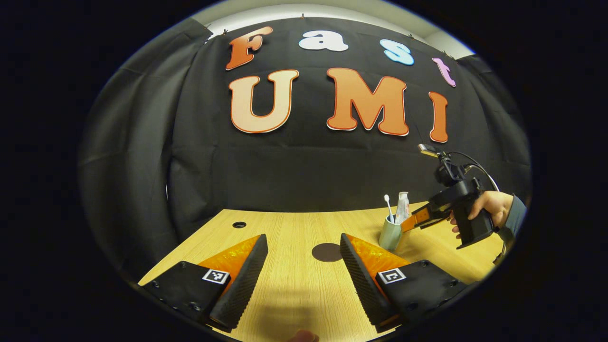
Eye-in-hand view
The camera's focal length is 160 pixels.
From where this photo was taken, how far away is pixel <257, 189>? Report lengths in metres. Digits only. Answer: 0.675
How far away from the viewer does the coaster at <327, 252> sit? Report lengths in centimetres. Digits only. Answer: 42.1
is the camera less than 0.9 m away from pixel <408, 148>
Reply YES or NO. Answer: YES
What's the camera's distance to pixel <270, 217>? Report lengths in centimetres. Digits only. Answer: 66.8
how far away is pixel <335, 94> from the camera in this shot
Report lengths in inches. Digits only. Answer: 21.8
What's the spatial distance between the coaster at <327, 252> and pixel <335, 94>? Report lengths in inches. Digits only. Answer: 27.0
